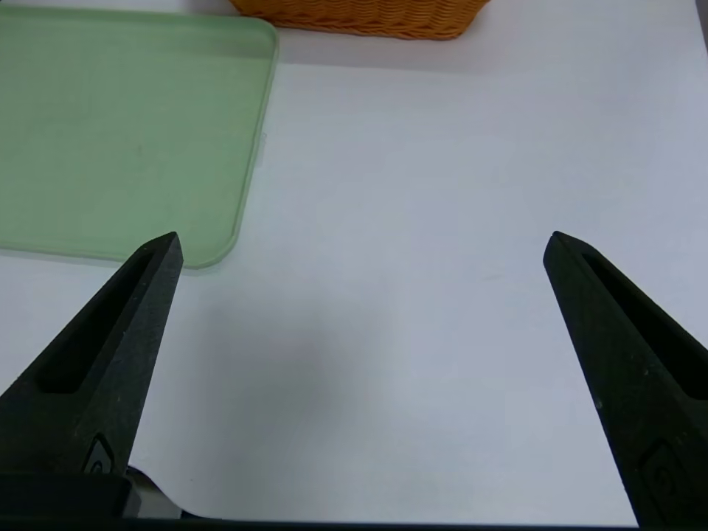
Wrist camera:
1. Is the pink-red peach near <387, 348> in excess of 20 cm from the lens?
not in this picture
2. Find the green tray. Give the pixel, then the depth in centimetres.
<51, 125>, 41.8 cm
